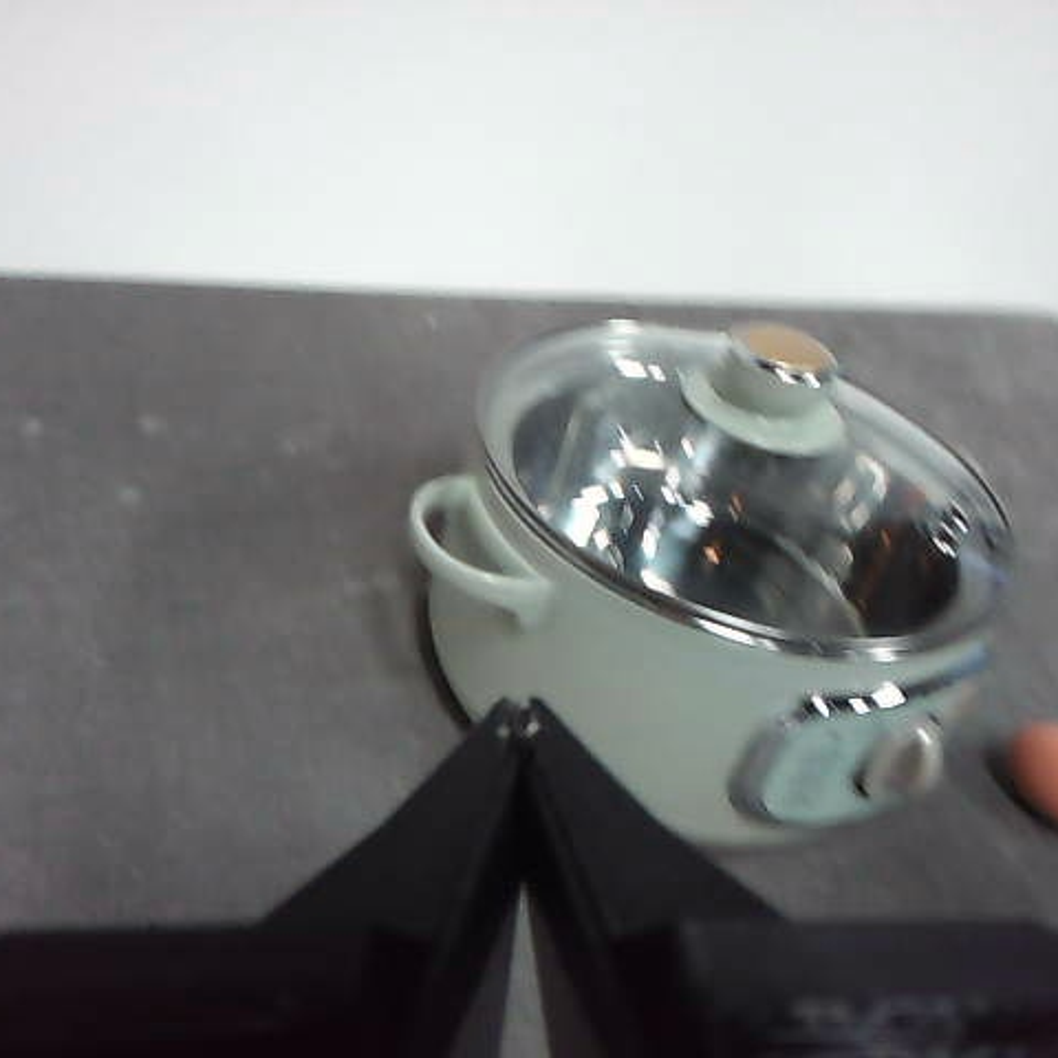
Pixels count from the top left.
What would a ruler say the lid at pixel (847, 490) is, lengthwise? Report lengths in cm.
23.5 centimeters.

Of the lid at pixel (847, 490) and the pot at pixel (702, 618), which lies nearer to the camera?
The pot.

